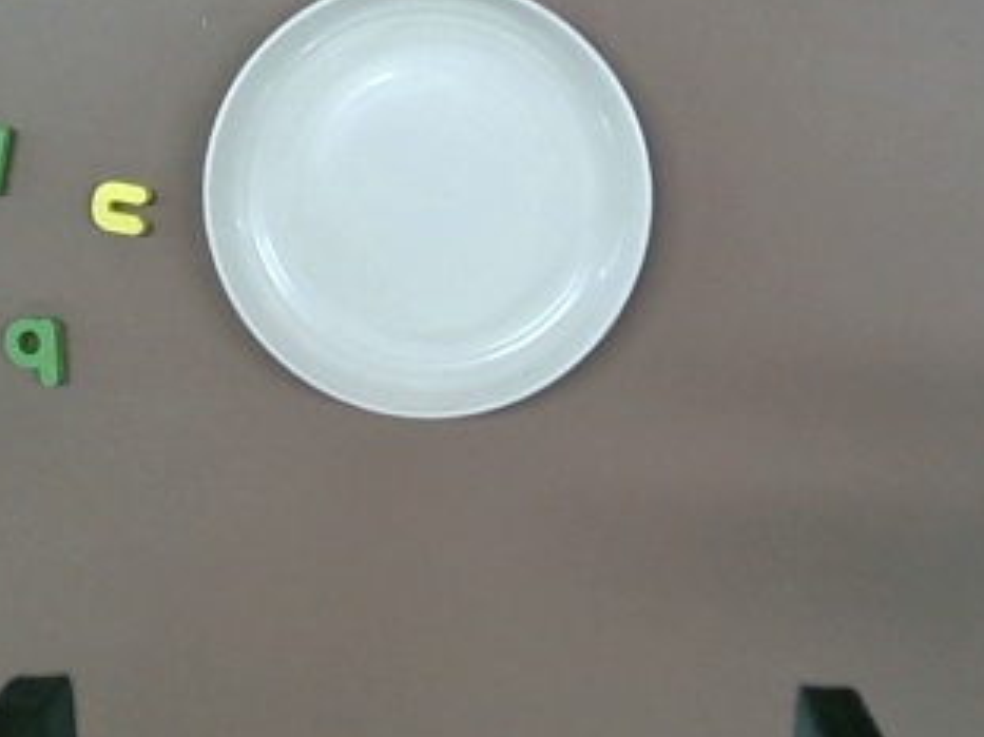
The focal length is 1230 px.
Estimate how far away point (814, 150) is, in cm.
56.6
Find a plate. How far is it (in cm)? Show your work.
Position in the image: (431, 169)
Endpoints: (204, 196), (650, 196)
Size in the image = 650 − 204 = 446 px
Actual size ≈ 19.8 cm
Depth = focal length × actual size ÷ size in the image = 1230 × 19.8 ÷ 446 = 54.6 cm
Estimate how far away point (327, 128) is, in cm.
55.5
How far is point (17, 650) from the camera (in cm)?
60.4
